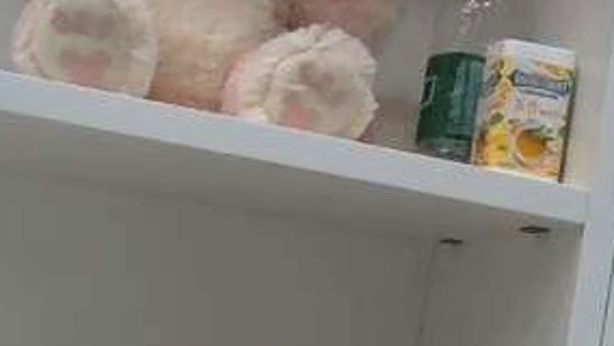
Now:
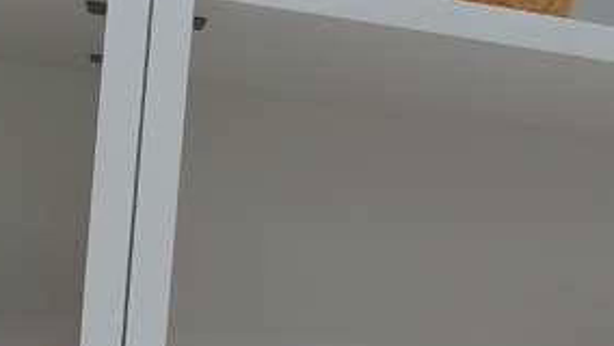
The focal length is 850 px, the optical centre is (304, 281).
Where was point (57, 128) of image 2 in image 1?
[388, 293]
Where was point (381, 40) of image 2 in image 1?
out of view
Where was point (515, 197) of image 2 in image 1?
out of view
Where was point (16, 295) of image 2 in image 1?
out of view
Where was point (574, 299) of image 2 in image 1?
out of view
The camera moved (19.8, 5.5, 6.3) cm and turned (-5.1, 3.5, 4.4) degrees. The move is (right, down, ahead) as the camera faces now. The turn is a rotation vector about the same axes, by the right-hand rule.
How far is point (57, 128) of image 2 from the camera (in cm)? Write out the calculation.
In image 1: (388, 293)
Lens distortion: small
Corrected for the turn = (388, 293) rotated by (5.1, -3.5, -4.4) degrees = (334, 213)
Shift in x = 334 - 57 = 277 px
Pixels from centre = 334 - 304 = 30 px
Depth = (focal length * move right - pixels from centre * move ahead) / shift = (850 * 19.8 - 30 * 6.3) / 277 = (16830 - 189) / 277 = 16641 / 277 = 60.1 cm
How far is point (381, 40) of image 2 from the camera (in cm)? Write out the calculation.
In image 1: out of view, so can't triangulate
Depth ≈ 42.9 cm
